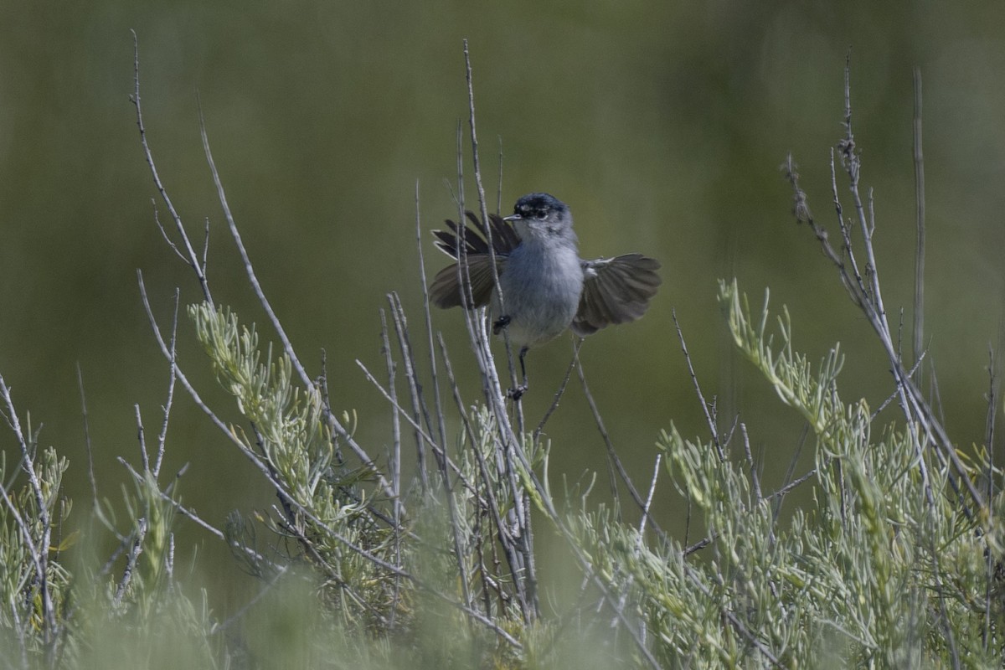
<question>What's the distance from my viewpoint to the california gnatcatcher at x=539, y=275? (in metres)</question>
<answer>The camera is 0.700 m from the california gnatcatcher at x=539, y=275.</answer>
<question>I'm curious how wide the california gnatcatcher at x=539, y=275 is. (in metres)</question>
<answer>Around 0.098 m, I'd say.</answer>
